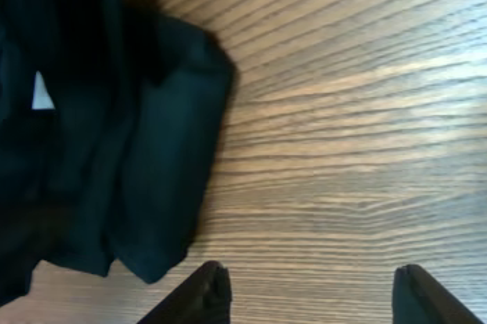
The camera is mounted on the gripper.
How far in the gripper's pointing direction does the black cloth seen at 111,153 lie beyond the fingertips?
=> Roughly 179 mm
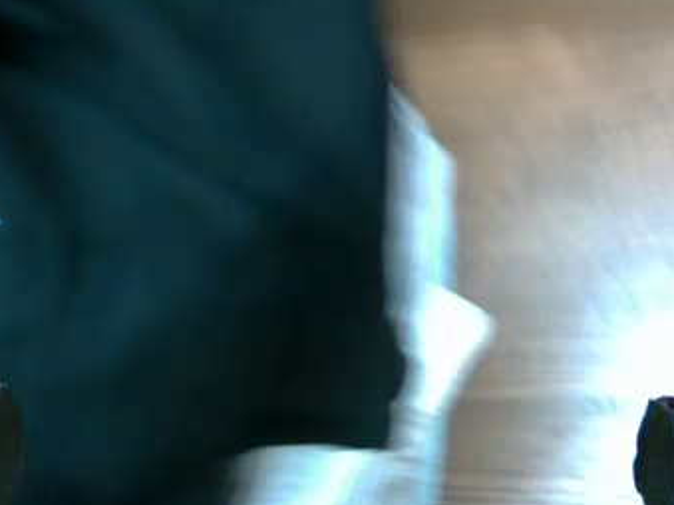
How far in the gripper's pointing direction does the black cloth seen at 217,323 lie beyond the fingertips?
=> Roughly 111 mm
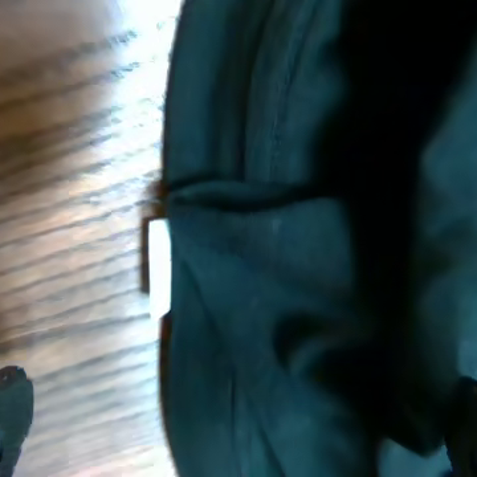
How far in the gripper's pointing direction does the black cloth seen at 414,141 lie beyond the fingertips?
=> Roughly 36 mm
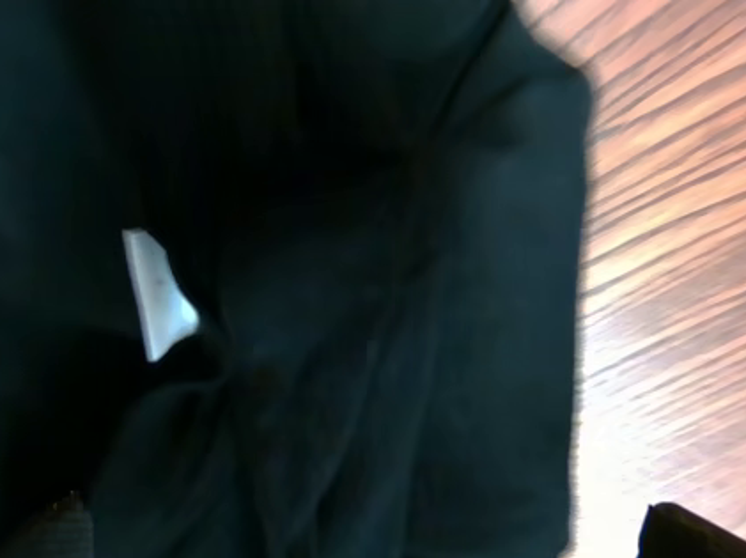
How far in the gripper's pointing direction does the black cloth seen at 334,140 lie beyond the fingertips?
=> Roughly 92 mm
